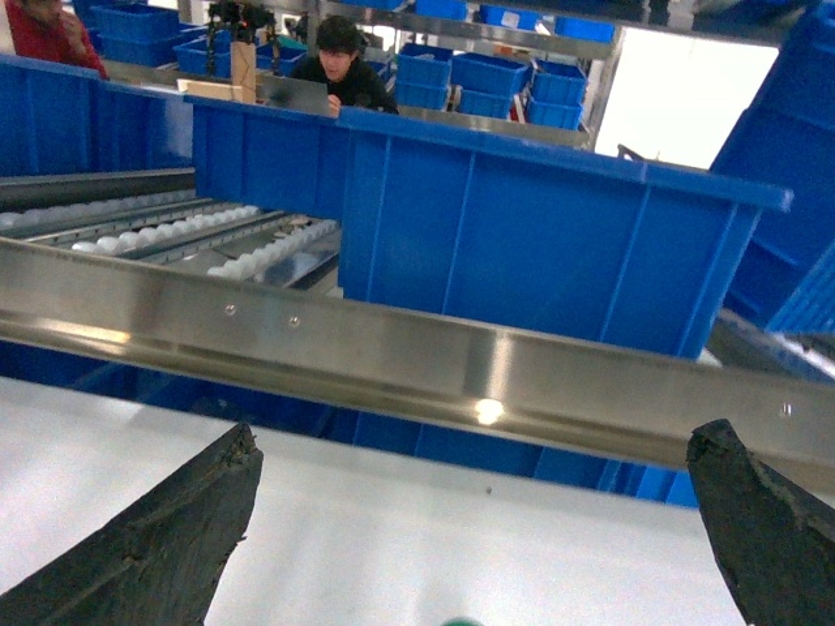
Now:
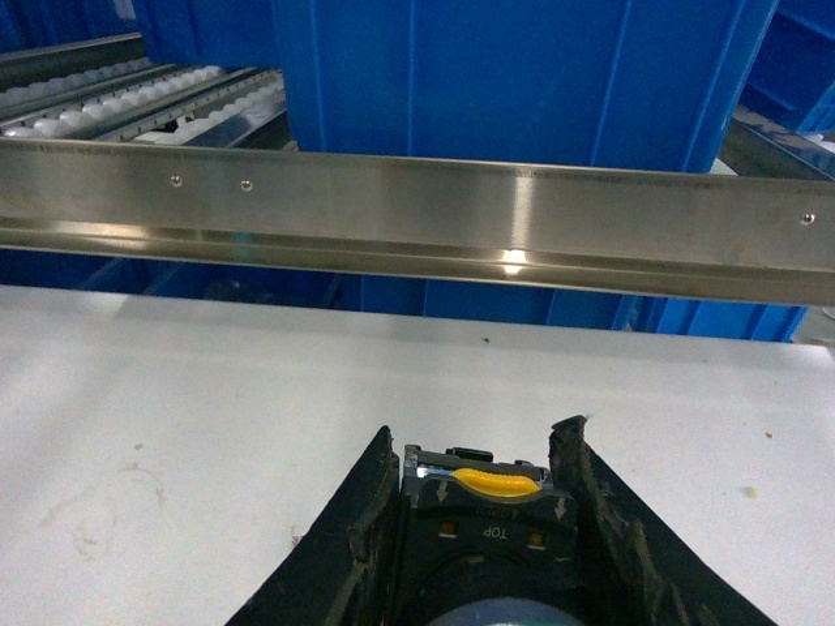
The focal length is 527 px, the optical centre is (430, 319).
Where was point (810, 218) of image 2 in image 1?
[788, 410]
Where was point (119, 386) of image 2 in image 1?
[123, 497]
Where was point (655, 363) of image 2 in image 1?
[649, 530]
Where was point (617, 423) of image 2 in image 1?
[615, 589]
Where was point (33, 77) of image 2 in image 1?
[93, 196]
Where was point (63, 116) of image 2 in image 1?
[123, 236]
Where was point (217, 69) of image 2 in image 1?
[255, 209]
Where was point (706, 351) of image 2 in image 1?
[696, 523]
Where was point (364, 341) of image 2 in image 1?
[371, 477]
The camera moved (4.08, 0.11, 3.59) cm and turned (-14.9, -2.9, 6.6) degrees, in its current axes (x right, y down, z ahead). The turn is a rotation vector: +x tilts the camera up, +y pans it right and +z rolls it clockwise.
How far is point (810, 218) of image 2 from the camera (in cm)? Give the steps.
In image 1: (788, 410)
Lens distortion: small
With the camera's turn undone = (788, 410) rotated by (14.9, 2.9, -6.6) degrees = (829, 228)
Parallax in x = 829 - 810 = 19 px
Pixels from centre = 829 - 430 = 399 px
Depth = (focal length · move right - pixels from centre · move ahead) / parallax = (527 · 4.08 - 399 · 3.59) / 19 = (2150.16 - 1432.41) / 19 = 717.75 / 19 = 37.8 cm
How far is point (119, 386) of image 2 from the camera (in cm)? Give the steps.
In image 1: (123, 497)
Lens distortion: small
With the camera's turn undone = (123, 497) rotated by (14.9, 2.9, -6.6) degrees = (187, 381)
Parallax in x = 187 - 119 = 68 px
Pixels from centre = 187 - 430 = -243 px
Depth = (focal length · move right - pixels from centre · move ahead) / parallax = (527 · 4.08 - (-243) · 3.59) / 68 = (2150.16 - (-872.37)) / 68 = 3022.53 / 68 = 44.4 cm
